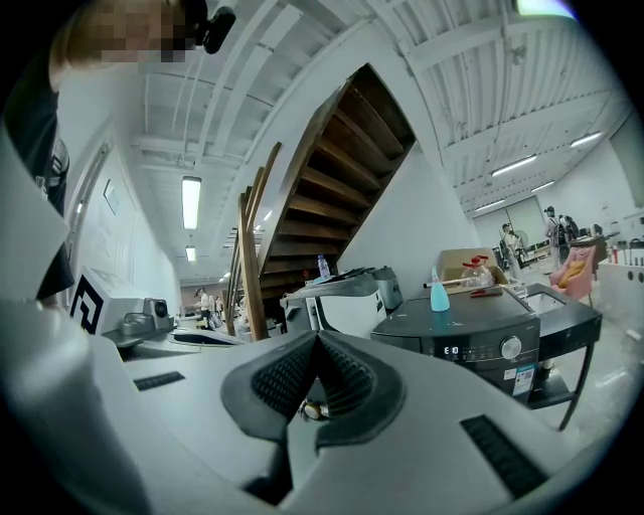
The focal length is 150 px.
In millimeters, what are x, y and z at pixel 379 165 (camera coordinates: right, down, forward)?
(703, -1066, 1623)

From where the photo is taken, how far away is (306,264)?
2.15 m

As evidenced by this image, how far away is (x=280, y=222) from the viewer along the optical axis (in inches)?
53.01

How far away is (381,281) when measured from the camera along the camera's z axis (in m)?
1.46

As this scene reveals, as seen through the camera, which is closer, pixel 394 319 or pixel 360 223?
pixel 394 319

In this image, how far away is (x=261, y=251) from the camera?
63.09 inches

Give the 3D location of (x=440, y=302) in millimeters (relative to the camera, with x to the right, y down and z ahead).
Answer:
(532, 221, 562)

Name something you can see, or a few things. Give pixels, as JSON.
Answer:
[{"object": "lit display", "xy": [453, 352]}, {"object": "round dial", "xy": [510, 348]}]

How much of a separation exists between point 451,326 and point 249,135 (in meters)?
2.09

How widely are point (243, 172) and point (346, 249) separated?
1764 mm

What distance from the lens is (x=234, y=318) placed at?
2757 millimetres

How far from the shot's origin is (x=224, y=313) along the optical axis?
2.84 m

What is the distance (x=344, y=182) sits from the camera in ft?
5.31

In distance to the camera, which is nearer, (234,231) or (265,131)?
(265,131)

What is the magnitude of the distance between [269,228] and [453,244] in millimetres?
2076

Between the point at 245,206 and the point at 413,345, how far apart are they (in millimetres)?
2078

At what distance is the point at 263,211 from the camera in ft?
6.90

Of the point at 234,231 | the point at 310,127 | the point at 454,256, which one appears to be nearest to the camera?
the point at 310,127
